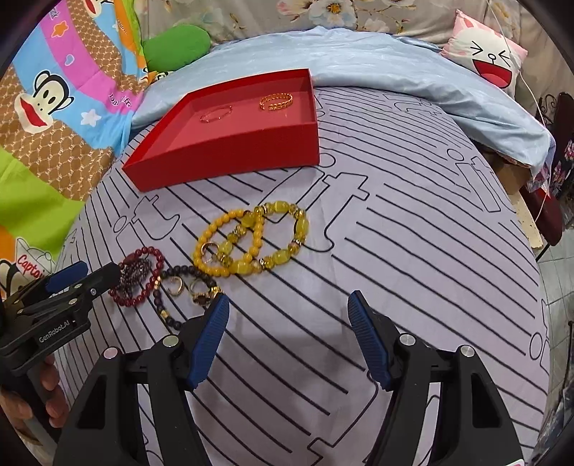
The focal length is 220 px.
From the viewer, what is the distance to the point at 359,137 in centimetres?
24.1

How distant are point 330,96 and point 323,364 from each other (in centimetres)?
38.2

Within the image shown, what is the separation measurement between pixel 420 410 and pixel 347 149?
0.244m

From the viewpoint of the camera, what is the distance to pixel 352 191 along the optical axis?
197 millimetres

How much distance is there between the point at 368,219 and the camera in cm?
17.8

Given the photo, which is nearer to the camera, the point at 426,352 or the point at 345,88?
the point at 426,352

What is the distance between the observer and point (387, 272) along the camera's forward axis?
151mm

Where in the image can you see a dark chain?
(138, 274)

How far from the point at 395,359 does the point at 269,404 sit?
0.094 meters

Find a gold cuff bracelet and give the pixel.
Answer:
[276,100]

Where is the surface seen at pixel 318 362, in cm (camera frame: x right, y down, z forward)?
(2.0, 7.9, 12.7)

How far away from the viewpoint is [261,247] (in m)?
0.180

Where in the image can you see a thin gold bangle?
[215, 114]

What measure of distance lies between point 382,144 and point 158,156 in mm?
257

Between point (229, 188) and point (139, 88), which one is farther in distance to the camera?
point (139, 88)

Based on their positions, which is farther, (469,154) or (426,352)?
(469,154)

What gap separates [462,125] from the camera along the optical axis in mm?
314

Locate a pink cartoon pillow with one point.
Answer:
[488,57]

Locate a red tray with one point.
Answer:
(229, 157)

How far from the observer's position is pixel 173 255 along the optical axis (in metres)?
0.190

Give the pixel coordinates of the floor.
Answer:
[553, 258]

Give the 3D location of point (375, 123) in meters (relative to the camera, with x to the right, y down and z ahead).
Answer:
(0.120, -0.161, 0.257)

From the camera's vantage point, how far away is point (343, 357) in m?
0.127
